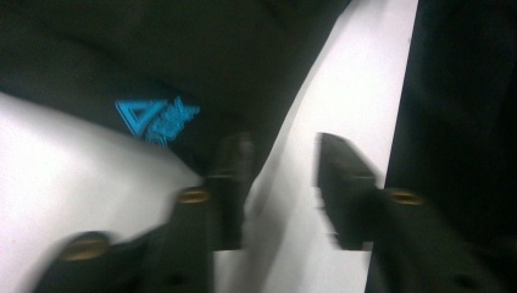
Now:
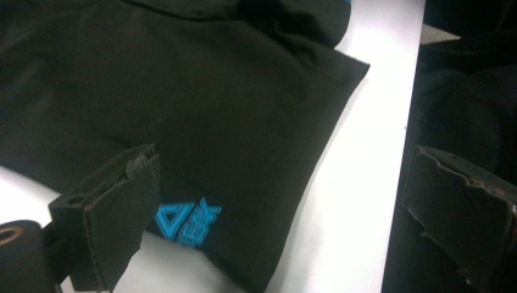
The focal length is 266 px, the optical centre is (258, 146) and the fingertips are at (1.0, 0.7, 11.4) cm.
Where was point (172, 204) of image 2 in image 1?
[140, 101]
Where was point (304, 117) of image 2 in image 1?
[294, 23]
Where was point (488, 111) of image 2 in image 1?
[505, 17]
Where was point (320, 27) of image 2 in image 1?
out of view
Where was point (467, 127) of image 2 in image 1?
[480, 37]
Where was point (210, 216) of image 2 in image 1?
[186, 114]
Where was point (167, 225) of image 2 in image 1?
[135, 120]
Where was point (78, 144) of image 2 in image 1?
[26, 39]
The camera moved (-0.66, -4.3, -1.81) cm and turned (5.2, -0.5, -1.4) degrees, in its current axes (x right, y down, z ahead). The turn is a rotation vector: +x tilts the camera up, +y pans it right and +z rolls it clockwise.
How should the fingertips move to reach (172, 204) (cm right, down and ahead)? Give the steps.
Same point in image 1: (140, 101)
Lens distortion: small
With the camera's turn undone = (140, 101) rotated by (-5.2, 0.5, 1.4) degrees = (145, 123)
Shift in y = 123 - 204 = -81 px
Pixels from centre = 123 - 146 = -23 px
Depth = (focal length * move down - pixels from centre * move ahead) / shift = (266 * (-4.3) - (-23) * (-1.81)) / (-81) = (-1143.8 - 41.63) / (-81) = -1185.43 / (-81) = 14.6 cm
Right of the camera = (x - centre x) * depth / focal length = (172 - 258) * 14.6 / 266 = -4.7 cm
Down from the camera = (y - centre y) * depth / focal length = (204 - 146) * 14.6 / 266 = 3.2 cm
From the fingertips = (right, down, depth) - fingertips = (-4.7, 3.2, 14.6) - (1.0, 0.7, 11.4) = (-5.7, 2.5, 3.2) cm
Between the fingers? no
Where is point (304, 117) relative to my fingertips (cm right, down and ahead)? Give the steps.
Same point in image 1: (294, 23)
Lens distortion: small
With the camera's turn undone = (294, 23) rotated by (-5.2, 0.5, 1.4) degrees = (298, 52)
Shift in y = 52 - 117 = -65 px
Pixels from centre = 52 - 146 = -94 px
Depth = (focal length * move down - pixels from centre * move ahead) / shift = (266 * (-4.3) - (-94) * (-1.81)) / (-65) = (-1143.8 - 170.14) / (-65) = -1313.94 / (-65) = 20.2 cm
Right of the camera = (x - centre x) * depth / focal length = (304 - 258) * 20.2 / 266 = 3.5 cm
Down from the camera = (y - centre y) * depth / focal length = (117 - 146) * 20.2 / 266 = -2.2 cm
From the fingertips = (right, down, depth) - fingertips = (3.5, -2.2, 20.2) - (1.0, 0.7, 11.4) = (2.5, -2.9, 8.8) cm
Between the fingers? no
